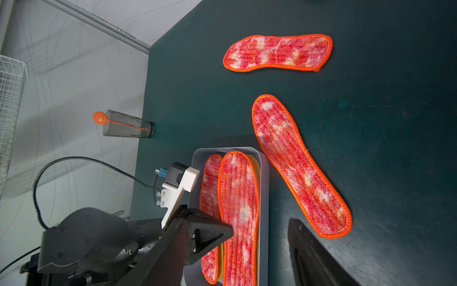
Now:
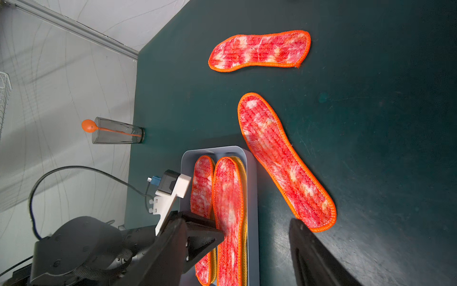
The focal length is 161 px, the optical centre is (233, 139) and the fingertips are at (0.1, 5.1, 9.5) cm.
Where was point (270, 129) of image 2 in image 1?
[285, 132]
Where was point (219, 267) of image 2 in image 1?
[227, 267]
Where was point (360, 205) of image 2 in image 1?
[377, 214]
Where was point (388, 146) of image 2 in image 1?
[410, 157]
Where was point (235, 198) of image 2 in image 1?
[250, 195]
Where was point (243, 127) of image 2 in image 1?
[257, 128]
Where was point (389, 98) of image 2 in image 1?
[414, 108]
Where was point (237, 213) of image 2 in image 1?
[253, 210]
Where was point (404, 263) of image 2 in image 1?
[422, 276]
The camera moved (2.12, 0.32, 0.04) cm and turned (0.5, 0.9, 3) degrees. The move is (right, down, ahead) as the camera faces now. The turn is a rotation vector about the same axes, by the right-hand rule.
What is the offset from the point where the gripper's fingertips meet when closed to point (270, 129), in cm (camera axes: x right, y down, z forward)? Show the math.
Same point in image 1: (285, 132)
Lens distortion: small
With the camera's turn undone = (285, 132) rotated by (-0.5, -0.9, -3) degrees = (282, 131)
Disparity in x = 282 - 270 = 12 px
Pixels from centre = 282 - 233 = 49 px
Depth = (focal length · move right - pixels from centre · move ahead) / disparity = (161 · 2.12 - 49 · 0.04) / 12 = (341.32 - 1.96) / 12 = 339.36 / 12 = 28.3 cm
Right of the camera ≈ 6.5 cm
Down from the camera ≈ -1.6 cm
Offset = (right, down, depth) - fingertips = (6.5, -1.6, 28.3) - (0.1, 5.1, 9.5) = (6.4, -6.7, 18.8) cm
Would closing now pinch that exact spot? no
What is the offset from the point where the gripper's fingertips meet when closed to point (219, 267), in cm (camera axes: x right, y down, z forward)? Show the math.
Same point in image 1: (227, 267)
Lens distortion: small
With the camera's turn undone = (227, 267) rotated by (-0.5, -0.9, -3) degrees = (231, 270)
Disparity in x = 231 - 219 = 12 px
Pixels from centre = 231 - 233 = -2 px
Depth = (focal length · move right - pixels from centre · move ahead) / disparity = (161 · 2.12 - (-2) · 0.04) / 12 = (341.32 - (-0.08)) / 12 = 341.4 / 12 = 28.4 cm
Right of the camera ≈ -2.4 cm
Down from the camera ≈ 21.1 cm
Offset = (right, down, depth) - fingertips = (-2.4, 21.1, 28.4) - (0.1, 5.1, 9.5) = (-2.5, 16.0, 18.9) cm
Would closing now pinch that exact spot? no
